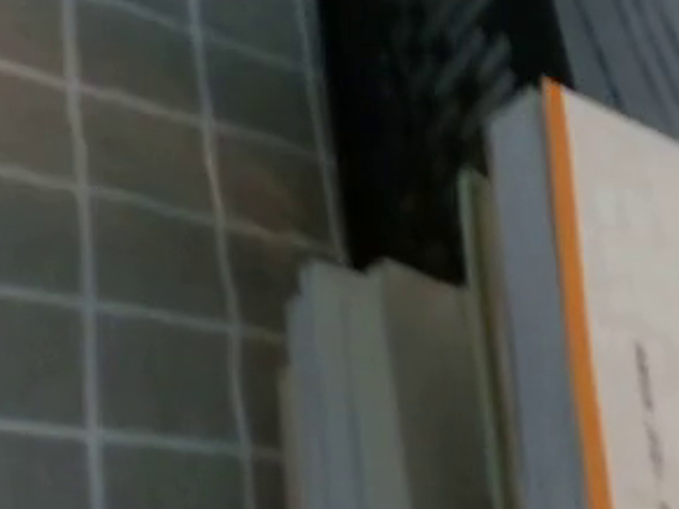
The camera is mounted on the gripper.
* **the point at (x=149, y=382) distance from viewpoint:** 38 centimetres.
* **far object the point at (x=289, y=17) vs the point at (x=31, y=284):** The point at (x=289, y=17).
* **the point at (x=647, y=98) depth from viewpoint:** 42 centimetres.
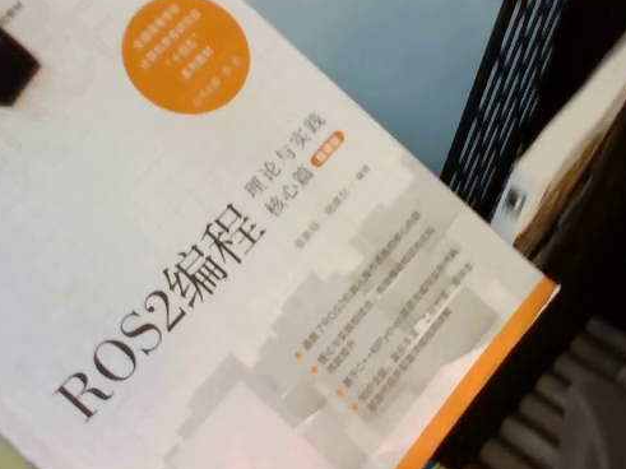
* **the point at (x=304, y=29) distance from viewpoint:** 71 centimetres.
* **far object the point at (x=389, y=107) vs the point at (x=500, y=399):** The point at (x=389, y=107).
* **the point at (x=545, y=407) depth from viewpoint:** 52 centimetres.
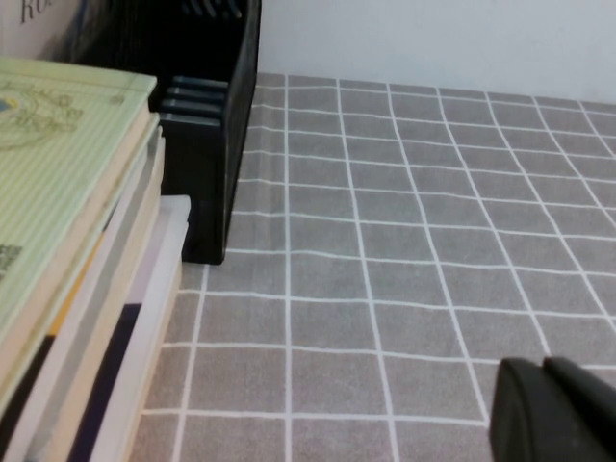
* **the point at (x=558, y=416) distance from viewpoint:** 9 centimetres.
* **far object the point at (x=321, y=43) vs the point at (x=377, y=424):** The point at (x=321, y=43).
* **the point at (x=384, y=42) depth from viewpoint:** 54 centimetres.
